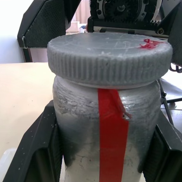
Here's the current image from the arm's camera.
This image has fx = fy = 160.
Q1. distance camera the spot at [102, 10]
A1. 12.6cm.

Q2. How long would a straight line from the spot at [45, 37] to the spot at [35, 129] be?
A2. 5.1cm.

Q3. What's the camera's distance to the spot at [158, 11]?
A3. 12.1cm.

Q4. Which one is more distant from the lens: the spot at [122, 154] or the spot at [45, 37]?
A4. The spot at [45, 37].

Q5. Work out how far the spot at [55, 159] is from the camera's viewpoint.
A5. 6.5cm.

